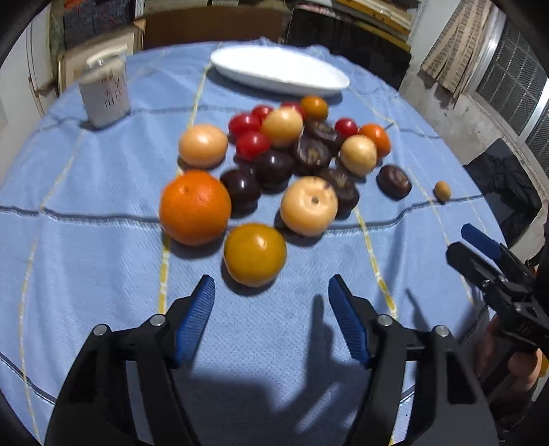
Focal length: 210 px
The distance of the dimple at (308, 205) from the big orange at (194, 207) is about 6.8 cm.
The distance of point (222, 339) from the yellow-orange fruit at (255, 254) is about 5.5 cm.
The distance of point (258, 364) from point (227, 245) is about 7.2 cm.
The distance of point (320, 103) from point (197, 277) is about 22.1 cm.
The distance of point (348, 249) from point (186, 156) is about 14.6 cm.
